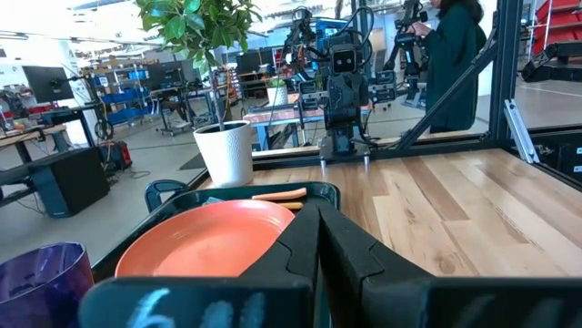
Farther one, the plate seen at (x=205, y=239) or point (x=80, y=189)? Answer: Point (x=80, y=189).
